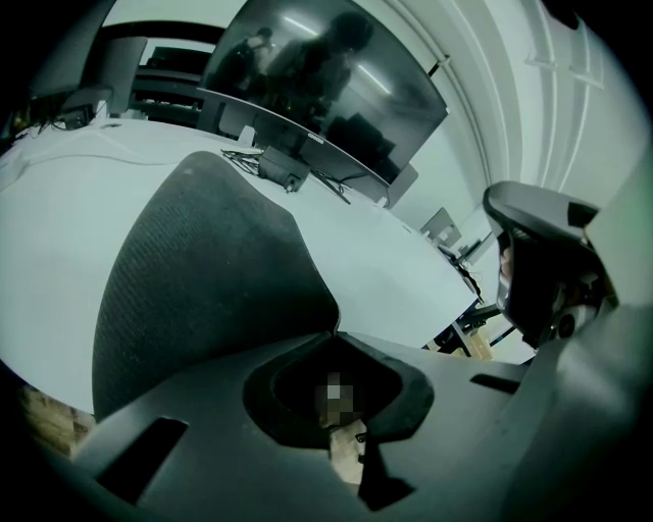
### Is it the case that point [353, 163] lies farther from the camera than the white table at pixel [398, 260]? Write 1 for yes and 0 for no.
1

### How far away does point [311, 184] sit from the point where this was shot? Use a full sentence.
Relative to the camera, point [311, 184] sits at a depth of 38 cm.

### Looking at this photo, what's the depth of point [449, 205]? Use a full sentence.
Seen from the camera, point [449, 205] lies at a depth of 131 cm.

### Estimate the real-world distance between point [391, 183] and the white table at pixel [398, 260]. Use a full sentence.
Point [391, 183] and the white table at pixel [398, 260] sit about 31 cm from each other.

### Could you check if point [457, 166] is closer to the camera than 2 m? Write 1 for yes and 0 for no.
1

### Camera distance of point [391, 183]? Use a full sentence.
The distance from the camera to point [391, 183] is 48 cm.

